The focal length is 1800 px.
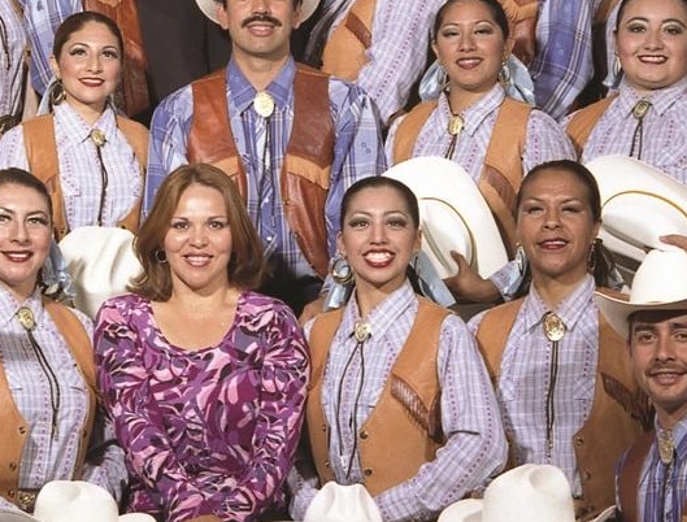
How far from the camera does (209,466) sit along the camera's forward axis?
12.3ft

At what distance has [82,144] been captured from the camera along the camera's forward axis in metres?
4.55

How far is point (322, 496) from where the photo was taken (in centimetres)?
350

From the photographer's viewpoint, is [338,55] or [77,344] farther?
[338,55]

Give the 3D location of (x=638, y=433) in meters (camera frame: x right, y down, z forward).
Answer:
(0.64, 0.37, 3.95)

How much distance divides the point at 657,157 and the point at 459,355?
2.98 feet

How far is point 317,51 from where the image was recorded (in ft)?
16.6

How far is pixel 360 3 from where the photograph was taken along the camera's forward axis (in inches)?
195

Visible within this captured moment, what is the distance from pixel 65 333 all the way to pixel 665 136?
1.55 m

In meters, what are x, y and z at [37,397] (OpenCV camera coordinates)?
(-0.67, 0.30, 3.90)

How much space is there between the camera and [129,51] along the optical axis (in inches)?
198

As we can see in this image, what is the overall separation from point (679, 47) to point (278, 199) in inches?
41.7

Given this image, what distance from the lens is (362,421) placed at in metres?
3.89

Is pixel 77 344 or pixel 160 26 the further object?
pixel 160 26

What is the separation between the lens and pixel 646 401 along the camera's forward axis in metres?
3.95

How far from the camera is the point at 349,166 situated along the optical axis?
4.50 m

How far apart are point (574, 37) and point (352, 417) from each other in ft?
5.00

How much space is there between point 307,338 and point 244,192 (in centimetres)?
60

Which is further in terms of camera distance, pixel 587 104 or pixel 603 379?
pixel 587 104

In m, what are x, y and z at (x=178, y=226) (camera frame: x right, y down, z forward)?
(-0.36, -0.08, 3.93)

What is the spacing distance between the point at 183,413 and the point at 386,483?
470 mm
